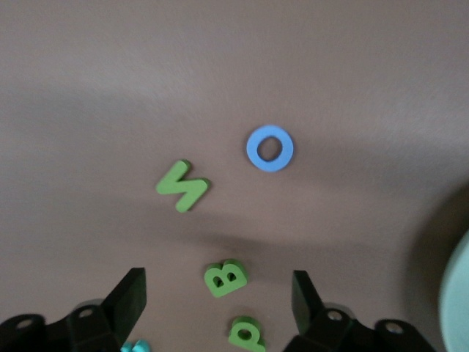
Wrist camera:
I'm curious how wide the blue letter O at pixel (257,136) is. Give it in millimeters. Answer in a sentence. The blue letter O at pixel (257,136) is roughly 33 millimeters across.
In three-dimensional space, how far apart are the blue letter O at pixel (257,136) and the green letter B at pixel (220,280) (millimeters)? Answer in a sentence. The blue letter O at pixel (257,136) and the green letter B at pixel (220,280) are 121 millimeters apart.
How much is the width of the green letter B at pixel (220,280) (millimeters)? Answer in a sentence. The green letter B at pixel (220,280) has a width of 33 millimeters.
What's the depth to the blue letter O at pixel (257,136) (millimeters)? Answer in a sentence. In this image, the depth of the blue letter O at pixel (257,136) is roughly 201 millimeters.
